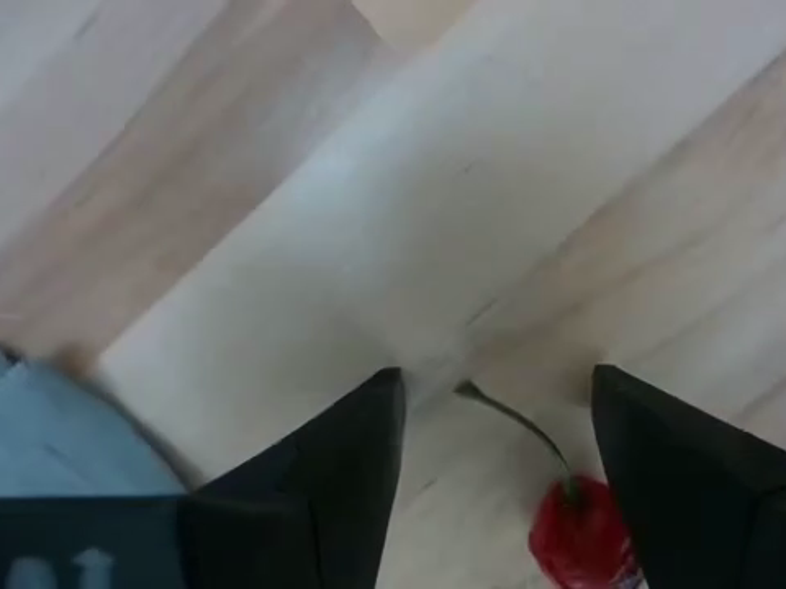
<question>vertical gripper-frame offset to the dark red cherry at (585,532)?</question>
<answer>down: 2.5 centimeters</answer>
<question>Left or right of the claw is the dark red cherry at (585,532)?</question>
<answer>right</answer>
